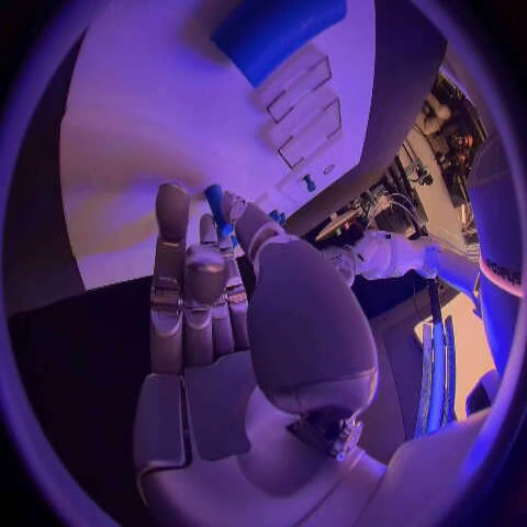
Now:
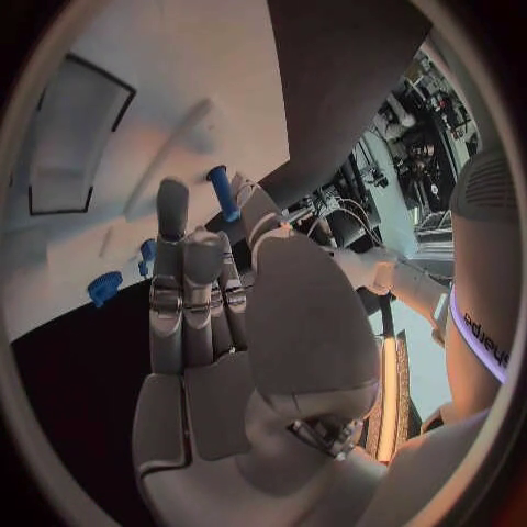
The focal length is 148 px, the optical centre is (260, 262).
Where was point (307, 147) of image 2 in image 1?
[369, 154]
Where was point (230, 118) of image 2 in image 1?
[343, 140]
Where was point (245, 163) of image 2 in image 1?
[338, 165]
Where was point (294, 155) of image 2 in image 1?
[361, 160]
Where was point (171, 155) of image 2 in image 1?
[317, 155]
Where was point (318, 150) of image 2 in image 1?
[375, 156]
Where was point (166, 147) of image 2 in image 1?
[318, 150]
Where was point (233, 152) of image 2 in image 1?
[337, 158]
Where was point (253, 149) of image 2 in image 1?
[344, 157]
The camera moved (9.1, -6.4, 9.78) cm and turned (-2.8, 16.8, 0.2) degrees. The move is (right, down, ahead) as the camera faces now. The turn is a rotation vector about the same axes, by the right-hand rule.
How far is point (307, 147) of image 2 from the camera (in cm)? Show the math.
In image 1: (369, 154)
Lens distortion: too large to triangulate
Estimated depth ≈ 21.0 cm
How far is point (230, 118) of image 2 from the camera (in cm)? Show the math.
In image 1: (343, 140)
Lens distortion: too large to triangulate
Estimated depth ≈ 9.2 cm
